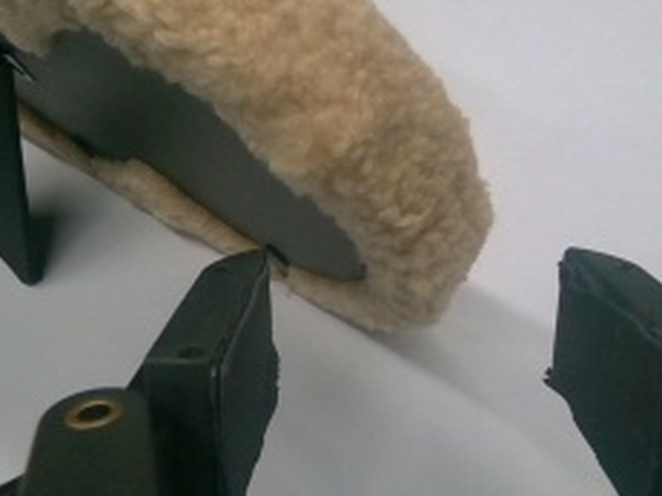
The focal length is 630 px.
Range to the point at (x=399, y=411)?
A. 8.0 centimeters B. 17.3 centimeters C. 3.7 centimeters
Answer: B
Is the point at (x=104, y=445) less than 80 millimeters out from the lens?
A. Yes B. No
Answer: A
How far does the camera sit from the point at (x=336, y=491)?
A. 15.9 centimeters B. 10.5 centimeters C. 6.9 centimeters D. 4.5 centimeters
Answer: A
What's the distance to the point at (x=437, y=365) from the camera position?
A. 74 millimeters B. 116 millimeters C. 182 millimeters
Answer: C
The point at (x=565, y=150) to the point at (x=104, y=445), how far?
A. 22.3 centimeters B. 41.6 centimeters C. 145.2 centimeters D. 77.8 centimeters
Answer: A
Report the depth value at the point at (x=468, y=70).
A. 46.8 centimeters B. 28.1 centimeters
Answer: B
